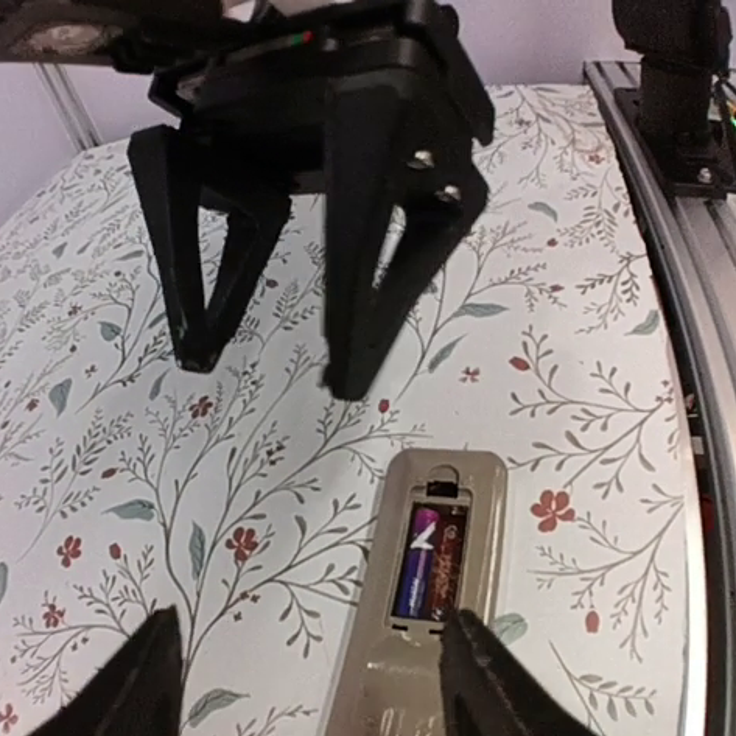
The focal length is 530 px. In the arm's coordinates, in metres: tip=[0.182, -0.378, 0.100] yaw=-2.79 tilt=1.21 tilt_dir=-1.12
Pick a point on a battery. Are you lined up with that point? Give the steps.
Battery: at (417, 564)
Spot straight below the gripper: (372, 689)
Error right in the picture ≈ 0.018 m
Error up in the picture ≈ 0.043 m
Picture right, in the arm's axes = (cos(yaw), sin(yaw)) = (cos(-2.79), sin(-2.79)) = (-0.939, -0.344)
Picture up, in the arm's axes = (-sin(yaw), cos(yaw)) = (0.344, -0.939)
Move = error right · picture right + error up · picture up = 0.018 · (-0.939, -0.344) + 0.043 · (0.344, -0.939) = (-0.002, -0.047) m
Target = tip + move = (0.182, -0.378) + (-0.002, -0.047) = (0.180, -0.425) m
Length of the move = √((-0.002)² + (-0.047)²) = 0.047 m
Lined up (within 0.02 m)? 0.047 ≥ 0.02, so no
